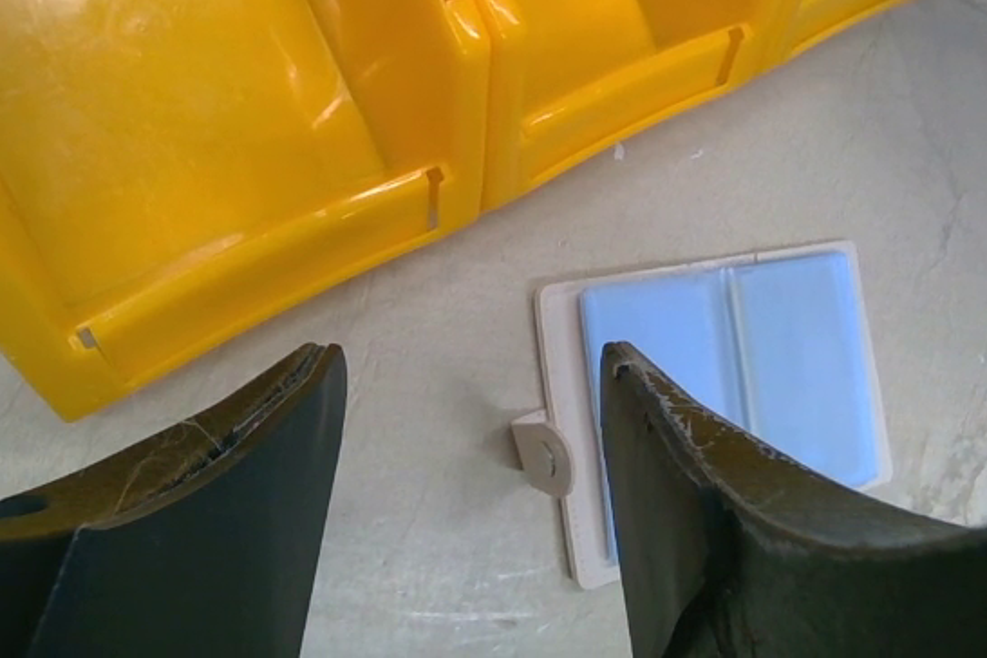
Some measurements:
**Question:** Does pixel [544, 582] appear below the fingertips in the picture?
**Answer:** Yes.

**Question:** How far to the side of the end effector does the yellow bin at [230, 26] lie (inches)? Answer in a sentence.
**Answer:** Centering the tool tip on the yellow bin calls for a sideways translation of 3.0 inches to the left.

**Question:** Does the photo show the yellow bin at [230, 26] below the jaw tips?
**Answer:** No.

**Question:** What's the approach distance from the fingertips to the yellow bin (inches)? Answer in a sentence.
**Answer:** Ignoring sideways offset, the yellow bin is ahead of the fingertips along the approach axis by 4.8 inches.

